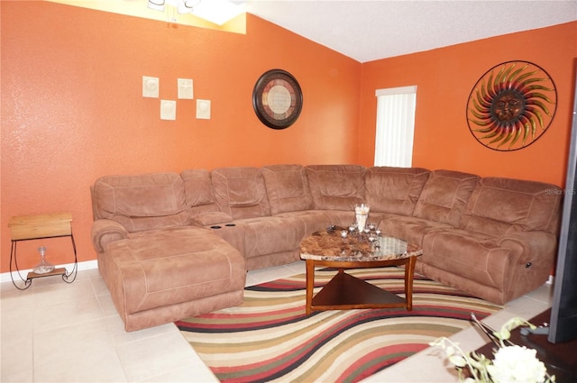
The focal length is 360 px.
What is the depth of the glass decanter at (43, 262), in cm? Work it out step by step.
Opposite edges: (42, 246), (42, 274)
Real size ≈ 26.3 cm
Size in the image = 274 - 246 = 28 px
Distance = focal length · real size / size in the image = 360 · 26.3 / 28 = 338.1 cm
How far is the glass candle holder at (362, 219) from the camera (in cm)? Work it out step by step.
Opposite edges: (361, 203), (361, 232)
Real size ≈ 25.9 cm
Size in the image = 232 - 203 = 29 px
Distance = focal length · real size / size in the image = 360 · 25.9 / 29 = 321.5 cm
